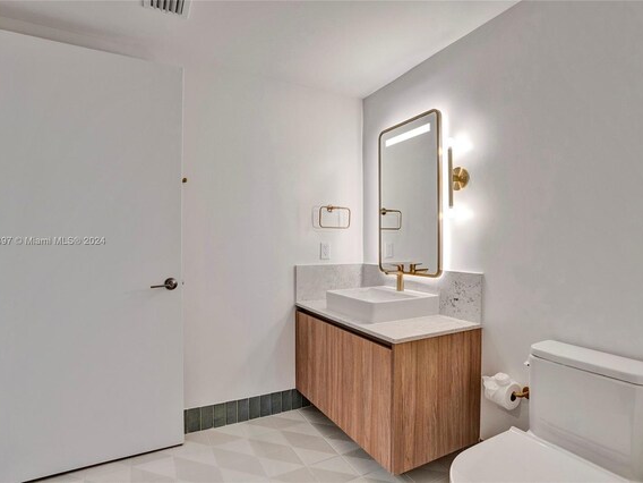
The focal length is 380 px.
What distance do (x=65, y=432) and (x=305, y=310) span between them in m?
1.42

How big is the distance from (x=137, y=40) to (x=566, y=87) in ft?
7.08

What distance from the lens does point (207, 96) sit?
2373 mm

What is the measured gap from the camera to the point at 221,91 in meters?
2.41

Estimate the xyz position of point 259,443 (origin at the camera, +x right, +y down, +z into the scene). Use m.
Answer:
(-0.35, 1.16, 2.22)

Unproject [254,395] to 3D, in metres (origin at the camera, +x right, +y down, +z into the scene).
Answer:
(-0.44, 1.01, 2.53)

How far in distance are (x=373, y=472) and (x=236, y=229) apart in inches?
61.6

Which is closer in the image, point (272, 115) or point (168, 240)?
point (168, 240)

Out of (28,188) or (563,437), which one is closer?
(563,437)

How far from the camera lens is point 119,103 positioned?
203 centimetres

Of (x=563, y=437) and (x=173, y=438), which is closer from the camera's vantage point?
(x=563, y=437)

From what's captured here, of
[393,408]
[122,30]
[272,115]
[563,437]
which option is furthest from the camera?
[272,115]

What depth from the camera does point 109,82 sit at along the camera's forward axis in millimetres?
2009

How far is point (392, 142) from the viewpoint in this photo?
2557 mm

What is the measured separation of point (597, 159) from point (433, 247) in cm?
92

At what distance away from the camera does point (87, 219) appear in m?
1.96

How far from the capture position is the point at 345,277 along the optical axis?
2.83 m

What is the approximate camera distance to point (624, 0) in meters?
1.41

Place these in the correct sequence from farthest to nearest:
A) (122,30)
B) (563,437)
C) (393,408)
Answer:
(122,30), (393,408), (563,437)

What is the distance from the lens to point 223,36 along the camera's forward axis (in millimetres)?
2074

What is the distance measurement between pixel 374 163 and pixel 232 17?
4.33 feet

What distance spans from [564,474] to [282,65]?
2.40m

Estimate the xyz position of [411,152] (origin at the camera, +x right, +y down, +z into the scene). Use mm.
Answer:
(559, -551, 2385)
